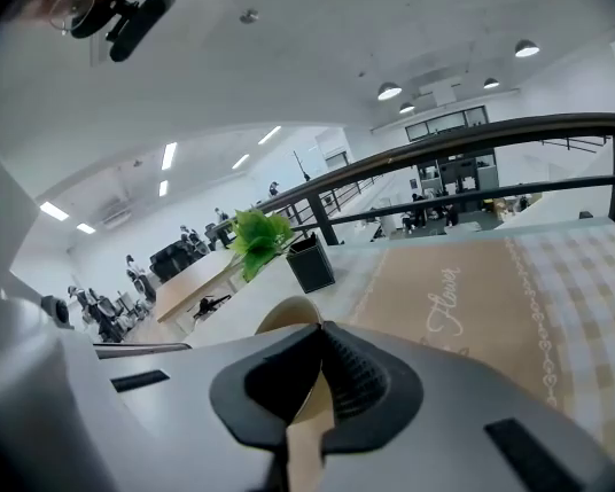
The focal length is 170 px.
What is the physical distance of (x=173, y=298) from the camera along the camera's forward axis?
1022 mm

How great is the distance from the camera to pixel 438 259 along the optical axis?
0.343 metres

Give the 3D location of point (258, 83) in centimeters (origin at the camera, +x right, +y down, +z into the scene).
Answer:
(-81.3, -250.9, 203.7)

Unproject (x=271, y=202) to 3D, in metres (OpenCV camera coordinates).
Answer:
(-0.233, -0.276, 1.080)

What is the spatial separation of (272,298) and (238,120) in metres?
2.785

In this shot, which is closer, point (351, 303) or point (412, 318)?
point (412, 318)

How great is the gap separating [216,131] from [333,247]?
2564 millimetres

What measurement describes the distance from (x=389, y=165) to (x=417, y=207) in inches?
8.00

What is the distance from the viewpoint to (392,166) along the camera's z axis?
567 millimetres

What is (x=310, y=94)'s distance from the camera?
277.7 centimetres

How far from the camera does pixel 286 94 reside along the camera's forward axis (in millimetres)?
2467

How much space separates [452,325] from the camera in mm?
208

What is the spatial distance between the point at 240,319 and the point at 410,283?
465 millimetres

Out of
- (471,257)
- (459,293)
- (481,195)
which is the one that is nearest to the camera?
(459,293)

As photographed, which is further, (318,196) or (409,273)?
(318,196)

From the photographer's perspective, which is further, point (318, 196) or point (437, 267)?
point (318, 196)

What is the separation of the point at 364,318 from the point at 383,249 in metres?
0.251

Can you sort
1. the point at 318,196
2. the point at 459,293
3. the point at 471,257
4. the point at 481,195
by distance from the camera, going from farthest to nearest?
the point at 318,196
the point at 481,195
the point at 471,257
the point at 459,293

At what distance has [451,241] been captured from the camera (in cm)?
37.0

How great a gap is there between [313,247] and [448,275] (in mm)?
305

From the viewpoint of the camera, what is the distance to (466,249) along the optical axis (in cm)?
31.9

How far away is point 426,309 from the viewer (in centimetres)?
26.0

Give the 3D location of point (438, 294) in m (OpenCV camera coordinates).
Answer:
(0.244, 0.094, 0.270)
